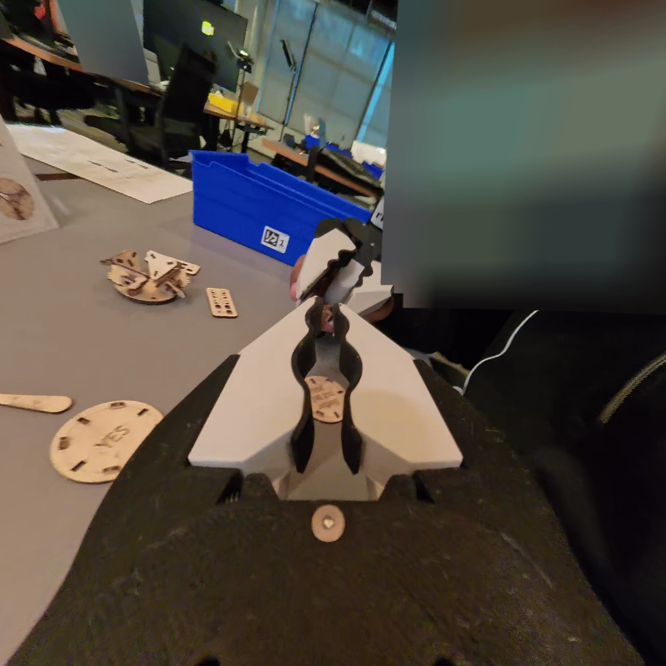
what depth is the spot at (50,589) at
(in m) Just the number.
0.115
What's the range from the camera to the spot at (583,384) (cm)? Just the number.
21.6
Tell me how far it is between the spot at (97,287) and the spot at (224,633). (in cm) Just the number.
31.3
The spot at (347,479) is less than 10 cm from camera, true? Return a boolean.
False
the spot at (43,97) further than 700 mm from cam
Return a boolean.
True
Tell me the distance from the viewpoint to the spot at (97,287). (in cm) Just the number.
26.0
